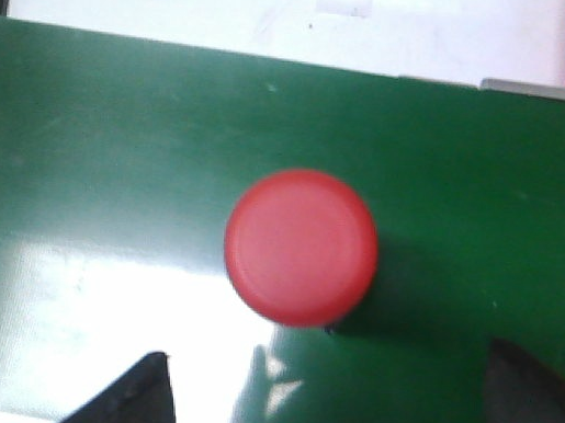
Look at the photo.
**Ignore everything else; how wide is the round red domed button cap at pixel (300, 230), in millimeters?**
34 millimeters

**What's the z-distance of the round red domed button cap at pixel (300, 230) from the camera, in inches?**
4.7 inches

